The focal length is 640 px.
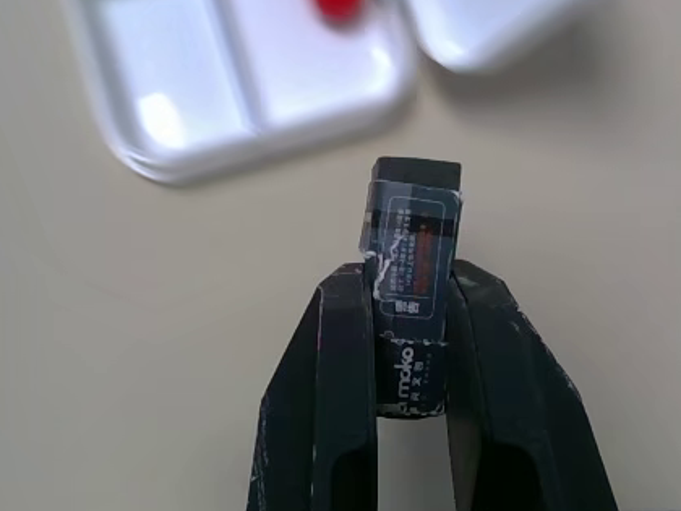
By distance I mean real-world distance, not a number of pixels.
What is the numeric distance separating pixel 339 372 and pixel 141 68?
130 mm

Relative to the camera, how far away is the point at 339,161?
0.19 m

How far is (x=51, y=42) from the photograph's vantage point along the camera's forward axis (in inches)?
7.24

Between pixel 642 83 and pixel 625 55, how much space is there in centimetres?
1.1

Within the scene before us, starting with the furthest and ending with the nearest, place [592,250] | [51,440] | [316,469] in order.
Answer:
[592,250], [51,440], [316,469]

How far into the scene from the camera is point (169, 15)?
18.5 cm

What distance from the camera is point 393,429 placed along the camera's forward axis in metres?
0.18

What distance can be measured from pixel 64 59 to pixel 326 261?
0.313 ft

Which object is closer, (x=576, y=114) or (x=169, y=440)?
(x=169, y=440)

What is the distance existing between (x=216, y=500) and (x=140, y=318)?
53 millimetres

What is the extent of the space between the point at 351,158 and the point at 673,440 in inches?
4.96

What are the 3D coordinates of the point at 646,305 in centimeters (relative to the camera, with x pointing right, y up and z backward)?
(9.2, -1.5, -19.0)

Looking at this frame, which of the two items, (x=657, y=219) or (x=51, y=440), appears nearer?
(x=51, y=440)

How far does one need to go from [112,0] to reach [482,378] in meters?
0.16

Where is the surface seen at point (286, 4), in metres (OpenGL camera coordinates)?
(-0.016, 0.075, -0.189)

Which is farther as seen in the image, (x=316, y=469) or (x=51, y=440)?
(x=51, y=440)

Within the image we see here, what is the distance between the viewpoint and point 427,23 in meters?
0.18

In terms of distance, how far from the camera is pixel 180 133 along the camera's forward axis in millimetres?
181

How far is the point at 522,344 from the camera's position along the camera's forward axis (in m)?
0.09

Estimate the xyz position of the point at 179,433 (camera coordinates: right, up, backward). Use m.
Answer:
(-0.043, -0.048, -0.173)

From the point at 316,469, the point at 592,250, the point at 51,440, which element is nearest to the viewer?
the point at 316,469

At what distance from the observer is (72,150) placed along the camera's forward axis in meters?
0.18

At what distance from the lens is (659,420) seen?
185 millimetres
